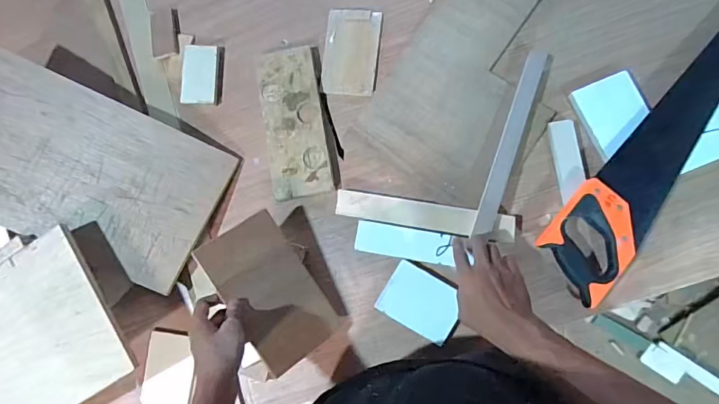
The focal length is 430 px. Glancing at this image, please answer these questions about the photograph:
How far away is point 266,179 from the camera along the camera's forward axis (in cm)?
68.8

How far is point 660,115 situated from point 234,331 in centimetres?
64.1

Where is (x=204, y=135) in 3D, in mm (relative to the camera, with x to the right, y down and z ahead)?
(-249, -106, 702)

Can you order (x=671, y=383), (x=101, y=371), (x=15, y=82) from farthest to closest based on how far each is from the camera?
(x=671, y=383), (x=15, y=82), (x=101, y=371)

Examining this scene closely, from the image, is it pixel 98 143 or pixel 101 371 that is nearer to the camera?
pixel 101 371

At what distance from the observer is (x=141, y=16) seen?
2.440 feet

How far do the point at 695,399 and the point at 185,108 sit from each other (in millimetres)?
1518

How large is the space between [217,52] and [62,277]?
0.41m

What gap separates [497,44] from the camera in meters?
0.67

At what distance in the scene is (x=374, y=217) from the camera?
0.64 meters

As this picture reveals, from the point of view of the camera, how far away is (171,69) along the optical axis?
0.73m

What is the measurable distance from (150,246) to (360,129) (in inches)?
14.11

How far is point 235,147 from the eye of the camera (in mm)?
701

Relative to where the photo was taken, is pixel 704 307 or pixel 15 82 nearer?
pixel 15 82

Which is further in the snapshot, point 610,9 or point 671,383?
point 671,383

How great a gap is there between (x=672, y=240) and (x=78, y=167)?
2.820 ft

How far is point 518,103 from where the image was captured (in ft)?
2.08

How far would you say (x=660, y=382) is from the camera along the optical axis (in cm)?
121.4

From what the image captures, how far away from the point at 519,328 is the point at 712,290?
112.7cm

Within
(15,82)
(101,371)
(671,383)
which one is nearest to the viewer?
(101,371)

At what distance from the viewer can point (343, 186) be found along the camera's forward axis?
673 mm

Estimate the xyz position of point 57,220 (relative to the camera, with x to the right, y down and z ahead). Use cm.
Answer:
(-42.9, 2.7, 62.2)

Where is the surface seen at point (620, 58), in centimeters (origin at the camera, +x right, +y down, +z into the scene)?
(39.2, -21.4, 64.3)
